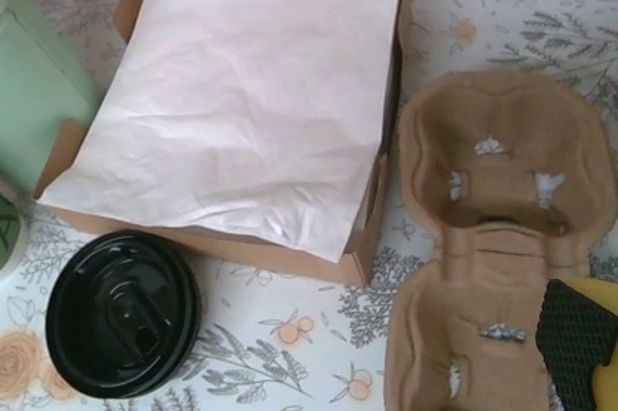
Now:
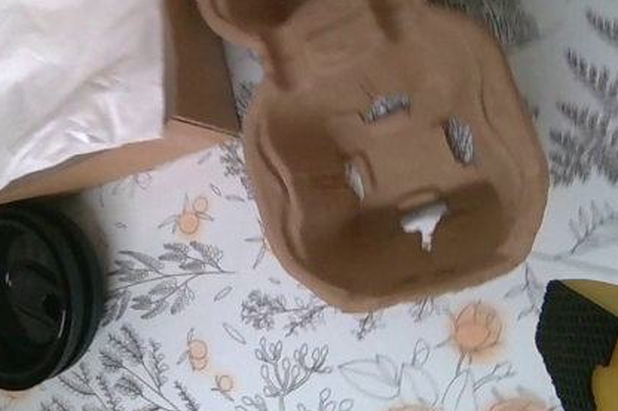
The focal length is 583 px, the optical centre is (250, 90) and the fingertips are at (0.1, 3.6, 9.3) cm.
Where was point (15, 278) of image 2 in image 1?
[124, 298]
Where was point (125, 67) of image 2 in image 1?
[331, 194]
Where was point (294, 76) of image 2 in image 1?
[453, 272]
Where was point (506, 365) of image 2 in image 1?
out of view
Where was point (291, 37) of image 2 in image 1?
[462, 241]
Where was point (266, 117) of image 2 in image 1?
[420, 292]
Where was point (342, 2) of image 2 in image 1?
[521, 239]
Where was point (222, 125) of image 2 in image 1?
[365, 274]
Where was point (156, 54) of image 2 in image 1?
[357, 197]
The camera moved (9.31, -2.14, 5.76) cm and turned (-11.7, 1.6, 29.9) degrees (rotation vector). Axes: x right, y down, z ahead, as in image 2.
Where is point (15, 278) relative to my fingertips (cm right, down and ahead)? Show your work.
In image 1: (124, 298)
Lens distortion: small
Without the rotation = (124, 298) rotated by (11.7, -1.6, -29.9) degrees = (200, 213)
Shift in x = 200 - 15 = 185 px
Pixels from centre = 200 - 250 = -50 px
Depth = (focal length * move right - pixels from centre * move ahead) / shift = (583 * 9.31 - (-50) * 5.76) / 185 = (5427.73 - (-288)) / 185 = 5715.73 / 185 = 30.9 cm
Right of the camera: about -12.6 cm
Down from the camera: about 10.1 cm
From the fingertips = (right, down, depth) - fingertips = (-12.6, 10.1, 30.9) - (0.1, 3.6, 9.3) = (-12.7, 6.5, 21.6) cm
If I closed now, would that point be between the fingertips? no
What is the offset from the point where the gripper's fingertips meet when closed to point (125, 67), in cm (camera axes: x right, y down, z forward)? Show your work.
In image 1: (331, 194)
Lens distortion: small
Without the rotation = (331, 194) rotated by (11.7, -1.6, -29.9) degrees = (325, 30)
Shift in x = 325 - 125 = 200 px
Pixels from centre = 325 - 250 = 75 px
Depth = (focal length * move right - pixels from centre * move ahead) / shift = (583 * 9.31 - 75 * 5.76) / 200 = (5427.73 - 432) / 200 = 4995.73 / 200 = 25.0 cm
Right of the camera = (x - centre x) * depth / focal length = (125 - 250) * 25.0 / 583 = -5.4 cm
Down from the camera = (y - centre y) * depth / focal length = (67 - 90) * 25.0 / 583 = -1.0 cm
From the fingertips = (right, down, depth) - fingertips = (-5.4, -1.0, 25.0) - (0.1, 3.6, 9.3) = (-5.5, -4.6, 15.7) cm
If I closed now, would that point be between the fingertips? no
